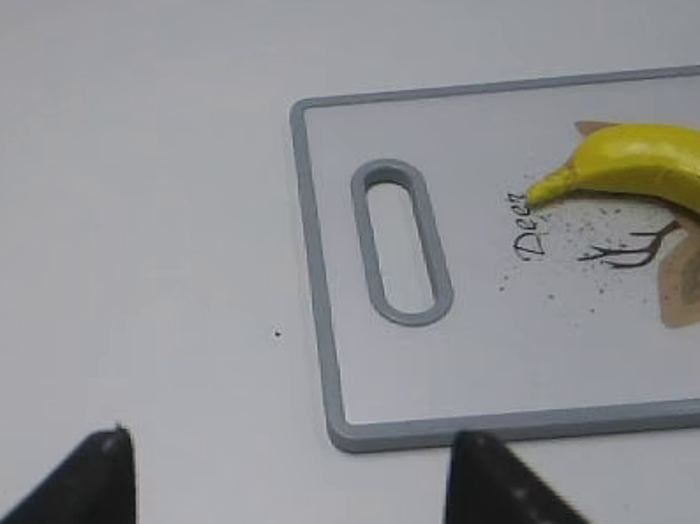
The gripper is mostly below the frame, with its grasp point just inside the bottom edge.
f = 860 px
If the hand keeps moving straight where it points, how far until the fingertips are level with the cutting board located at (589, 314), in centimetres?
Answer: 27.2
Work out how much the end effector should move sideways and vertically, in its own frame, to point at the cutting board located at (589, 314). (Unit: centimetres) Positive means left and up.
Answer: (-14.3, -9.1)
